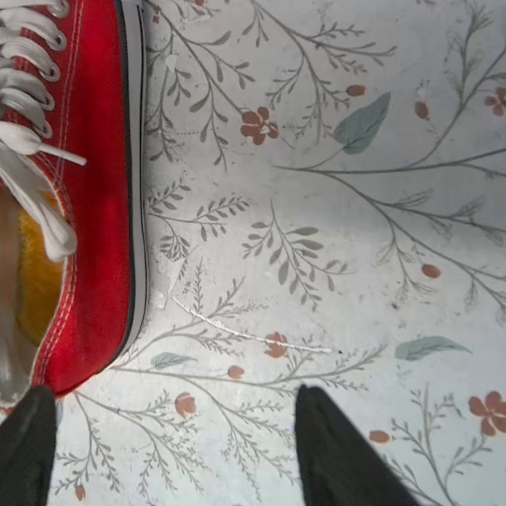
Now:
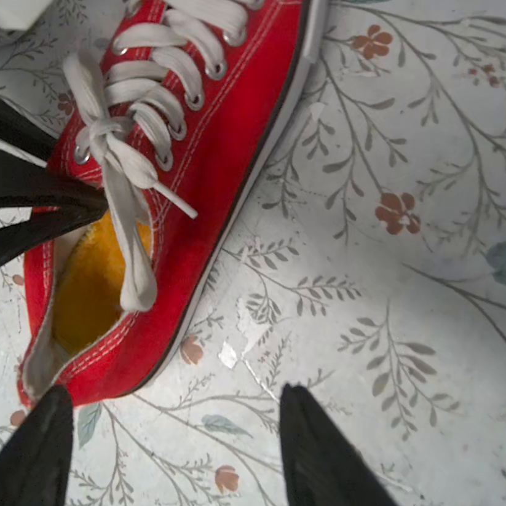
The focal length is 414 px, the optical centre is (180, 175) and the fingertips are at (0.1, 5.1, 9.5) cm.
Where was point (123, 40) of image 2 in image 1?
out of view
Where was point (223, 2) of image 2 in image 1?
out of view
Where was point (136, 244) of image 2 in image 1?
[45, 207]
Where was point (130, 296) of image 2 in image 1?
[54, 247]
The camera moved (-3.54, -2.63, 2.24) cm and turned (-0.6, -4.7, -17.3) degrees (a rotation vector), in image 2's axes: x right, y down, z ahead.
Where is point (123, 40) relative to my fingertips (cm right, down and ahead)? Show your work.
In image 1: out of view, so can't triangulate
Estimated depth ≈ 17.1 cm
Right of the camera ≈ -2.4 cm
Down from the camera ≈ -5.2 cm
From the fingertips = (right, down, depth) - fingertips = (-2.4, -5.2, 17.1) - (0.1, 5.1, 9.5) = (-2.5, -10.3, 7.6) cm
Would the fingertips close on that exact spot? no
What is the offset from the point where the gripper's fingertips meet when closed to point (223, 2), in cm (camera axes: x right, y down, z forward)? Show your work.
In image 1: out of view, so can't triangulate
Estimated depth ≈ 17.1 cm
Right of the camera ≈ 1.8 cm
Down from the camera ≈ -6.7 cm
From the fingertips = (right, down, depth) - fingertips = (1.8, -6.7, 17.1) - (0.1, 5.1, 9.5) = (1.7, -11.8, 7.6) cm
Would the fingertips close on that exact spot? no
